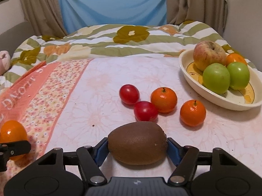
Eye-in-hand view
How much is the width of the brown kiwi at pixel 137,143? about 5.6 centimetres
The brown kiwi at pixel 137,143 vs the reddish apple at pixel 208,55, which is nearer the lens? the brown kiwi
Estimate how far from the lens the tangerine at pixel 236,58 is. about 22.5 centimetres
